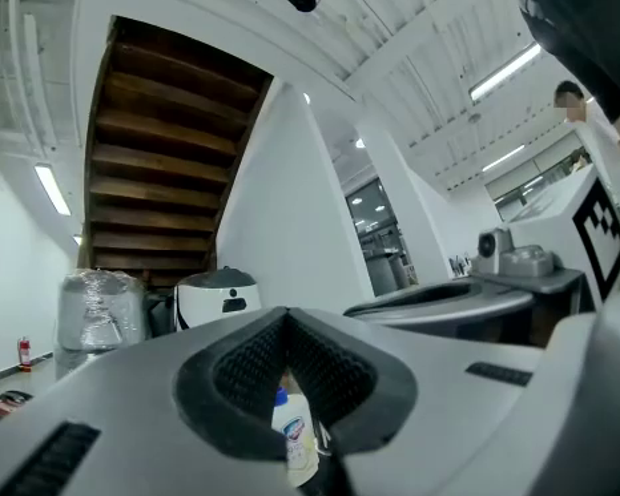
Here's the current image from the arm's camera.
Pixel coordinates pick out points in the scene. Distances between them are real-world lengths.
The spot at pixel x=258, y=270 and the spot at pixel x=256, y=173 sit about 0.83m from each other.
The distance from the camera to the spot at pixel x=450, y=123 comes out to 2.41m.
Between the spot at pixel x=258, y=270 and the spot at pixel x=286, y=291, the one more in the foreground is the spot at pixel x=286, y=291.
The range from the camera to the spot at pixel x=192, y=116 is 1.13m.
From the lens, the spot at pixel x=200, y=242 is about 1.91m away.
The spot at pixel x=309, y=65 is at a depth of 1.10m.
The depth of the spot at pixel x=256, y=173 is 1.59m.
